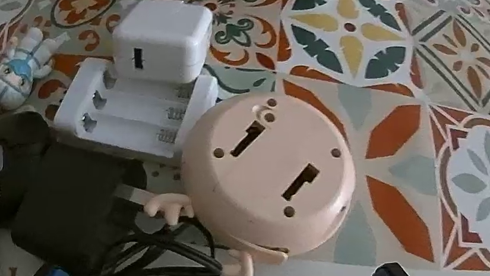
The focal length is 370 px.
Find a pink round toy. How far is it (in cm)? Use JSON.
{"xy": [267, 181], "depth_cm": 13.2}
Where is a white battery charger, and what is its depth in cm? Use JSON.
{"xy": [130, 115], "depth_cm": 18.0}
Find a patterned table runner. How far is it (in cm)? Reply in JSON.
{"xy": [481, 85], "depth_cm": 19.8}
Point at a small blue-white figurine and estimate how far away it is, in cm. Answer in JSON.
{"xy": [18, 74], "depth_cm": 17.7}
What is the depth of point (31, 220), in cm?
13.5
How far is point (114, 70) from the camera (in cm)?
18.6
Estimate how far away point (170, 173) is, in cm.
17.4
